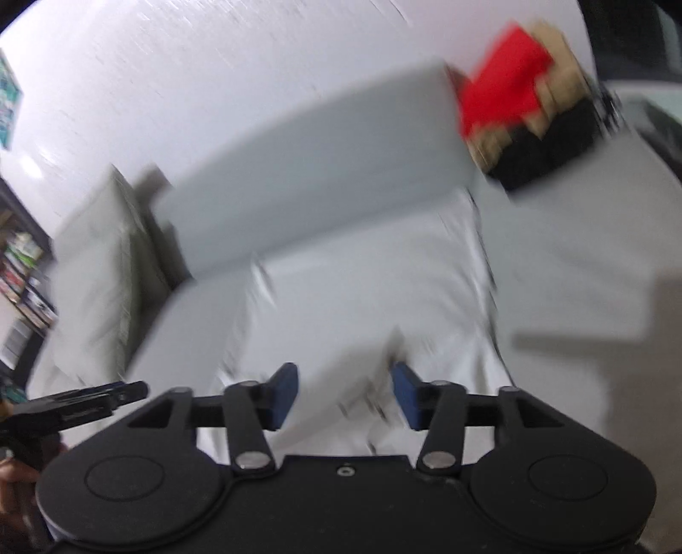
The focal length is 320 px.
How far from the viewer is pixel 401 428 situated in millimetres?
273

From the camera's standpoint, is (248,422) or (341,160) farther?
(341,160)

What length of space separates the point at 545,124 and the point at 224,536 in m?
0.452

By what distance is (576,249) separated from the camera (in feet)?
0.841

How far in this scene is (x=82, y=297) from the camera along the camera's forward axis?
685mm

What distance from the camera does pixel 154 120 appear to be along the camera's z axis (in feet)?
2.202

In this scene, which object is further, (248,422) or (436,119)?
(436,119)

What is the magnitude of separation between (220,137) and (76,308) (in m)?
0.656

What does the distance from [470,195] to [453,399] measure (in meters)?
0.482

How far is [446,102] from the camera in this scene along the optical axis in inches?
17.89

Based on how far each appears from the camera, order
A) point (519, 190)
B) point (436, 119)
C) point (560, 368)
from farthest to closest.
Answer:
1. point (436, 119)
2. point (519, 190)
3. point (560, 368)

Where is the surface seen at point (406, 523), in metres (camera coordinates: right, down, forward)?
(0.009, 0.037, 0.042)

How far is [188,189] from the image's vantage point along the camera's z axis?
0.712 meters

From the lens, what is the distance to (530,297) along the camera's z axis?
0.285m

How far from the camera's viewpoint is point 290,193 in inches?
24.63

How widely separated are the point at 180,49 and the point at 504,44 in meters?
0.711

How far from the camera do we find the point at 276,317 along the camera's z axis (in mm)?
497

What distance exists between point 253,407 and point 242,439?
1.8 cm

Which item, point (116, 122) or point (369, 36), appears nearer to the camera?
point (369, 36)

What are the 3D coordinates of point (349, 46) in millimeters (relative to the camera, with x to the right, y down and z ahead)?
(1, -510, 499)

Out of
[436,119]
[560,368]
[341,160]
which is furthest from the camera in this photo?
[341,160]

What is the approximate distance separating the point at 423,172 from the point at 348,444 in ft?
1.496

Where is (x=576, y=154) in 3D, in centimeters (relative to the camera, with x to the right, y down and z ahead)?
(29.5, -18.6, 30.3)
